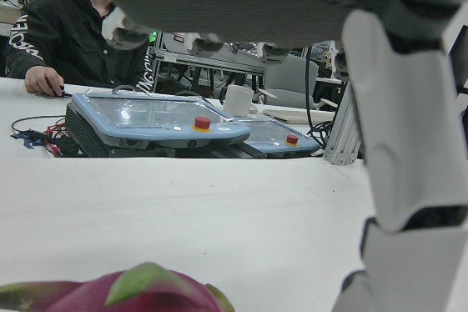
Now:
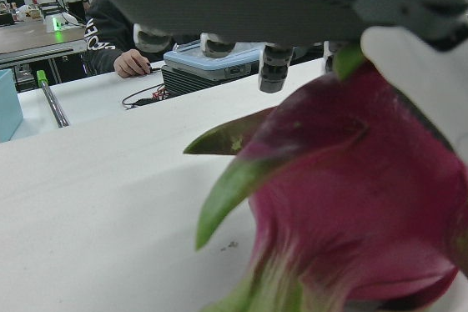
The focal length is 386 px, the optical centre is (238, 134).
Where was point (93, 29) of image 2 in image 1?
[24, 26]
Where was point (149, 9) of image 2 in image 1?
on the gripper
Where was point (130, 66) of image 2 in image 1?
[39, 84]
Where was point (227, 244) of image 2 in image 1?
out of view
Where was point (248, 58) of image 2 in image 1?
[148, 136]
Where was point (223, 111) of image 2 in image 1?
[87, 196]
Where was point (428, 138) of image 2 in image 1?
out of view
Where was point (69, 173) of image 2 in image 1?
out of view
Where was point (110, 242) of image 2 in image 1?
out of view
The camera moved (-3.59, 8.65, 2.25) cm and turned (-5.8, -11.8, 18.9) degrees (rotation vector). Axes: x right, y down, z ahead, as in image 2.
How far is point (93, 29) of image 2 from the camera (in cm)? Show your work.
Same point in image 1: (24, 26)
Lens distortion: small
With the camera's turn undone = (24, 26) rotated by (5.8, 11.8, -18.9) degrees = (87, 54)
Shift in y = 54 − 29 = 25 px
Pixels from centre = 54 − 134 = -80 px
Depth = (focal length × move down − pixels from centre × move ahead) / shift = (386 × 8.65 − (-80) × 2.25) / 25 = (3338.9 − (-180)) / 25 = 3518.9 / 25 = 140.8 cm
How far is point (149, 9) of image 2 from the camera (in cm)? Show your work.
Same point in image 1: it moves with the camera, so can't triangulate
Estimated depth ≈ 9.0 cm
